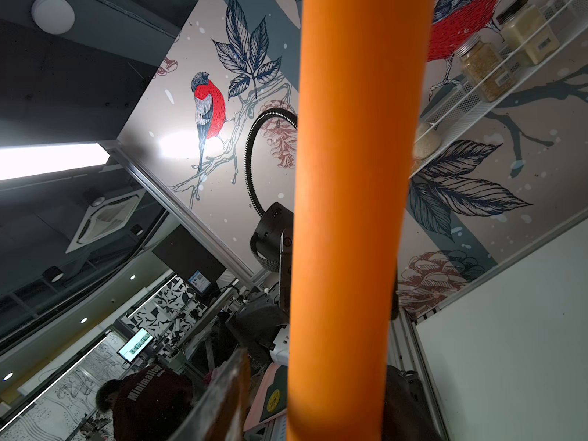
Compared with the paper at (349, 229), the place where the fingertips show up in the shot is lower.
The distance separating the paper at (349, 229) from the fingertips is 0.063 metres.
